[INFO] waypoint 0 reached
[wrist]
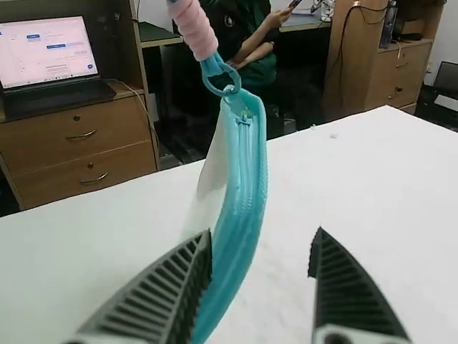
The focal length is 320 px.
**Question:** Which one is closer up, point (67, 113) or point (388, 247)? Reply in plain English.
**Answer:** Point (388, 247) is the nearer one.

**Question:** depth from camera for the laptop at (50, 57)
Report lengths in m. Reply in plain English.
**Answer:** Its depth is about 1.168 m.

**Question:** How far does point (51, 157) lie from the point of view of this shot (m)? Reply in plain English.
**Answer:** Roughly 1.113 m.

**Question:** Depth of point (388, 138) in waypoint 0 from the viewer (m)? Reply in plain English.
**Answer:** It's 0.569 m away.

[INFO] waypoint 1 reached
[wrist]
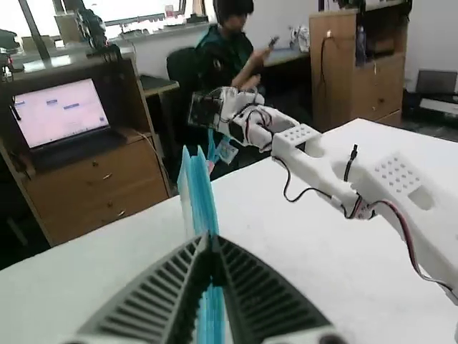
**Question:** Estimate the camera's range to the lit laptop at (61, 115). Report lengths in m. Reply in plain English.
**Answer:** Estimated at 1.322 m.

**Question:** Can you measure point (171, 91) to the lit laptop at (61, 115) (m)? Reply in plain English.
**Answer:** It's about 0.797 m.

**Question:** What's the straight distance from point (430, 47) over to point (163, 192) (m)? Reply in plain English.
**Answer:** 2.021 m or so.

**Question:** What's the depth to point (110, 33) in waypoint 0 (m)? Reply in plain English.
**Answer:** Roughly 1.245 m from the viewpoint.

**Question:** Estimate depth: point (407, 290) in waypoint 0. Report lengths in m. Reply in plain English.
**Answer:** Looks like 0.297 m.

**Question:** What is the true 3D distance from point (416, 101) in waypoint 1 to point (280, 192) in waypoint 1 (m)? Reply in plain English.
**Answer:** roughly 2.115 m

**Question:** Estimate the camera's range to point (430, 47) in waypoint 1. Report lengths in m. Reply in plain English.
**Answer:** Depth: 2.173 m.

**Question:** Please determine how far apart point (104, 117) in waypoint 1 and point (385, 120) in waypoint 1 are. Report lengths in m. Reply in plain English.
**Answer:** About 1.734 m apart.

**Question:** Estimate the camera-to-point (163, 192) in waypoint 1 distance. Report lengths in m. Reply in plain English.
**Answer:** Close to 1.471 m.

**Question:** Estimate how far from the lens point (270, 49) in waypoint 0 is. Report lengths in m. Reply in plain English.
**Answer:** I'd estimate 1.673 m.

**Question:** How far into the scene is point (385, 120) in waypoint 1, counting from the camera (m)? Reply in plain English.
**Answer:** 2.140 m.

